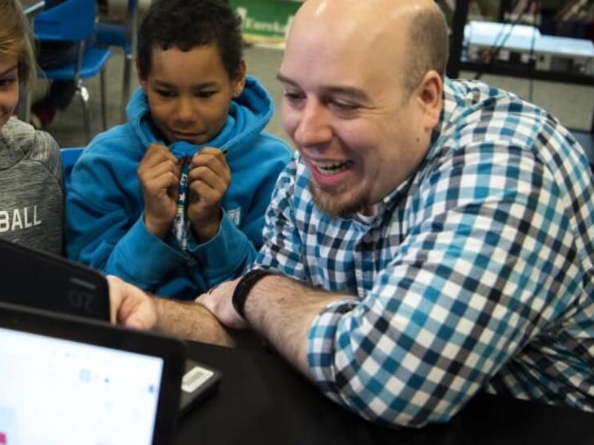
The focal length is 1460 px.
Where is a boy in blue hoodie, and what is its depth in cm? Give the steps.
Pixel: (179, 158)
Edges: (149, 290), (215, 0)
Size in the image = sqrt((215 - 149)^2 + (290 - 0)^2) = 297 px
True size ≈ 47.9 cm
Depth = focal length * true size / size in the image = 1460 * 47.9 / 297 = 235.5 cm
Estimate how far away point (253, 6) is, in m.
6.053
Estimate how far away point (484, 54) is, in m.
4.044
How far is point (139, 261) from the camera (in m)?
2.197
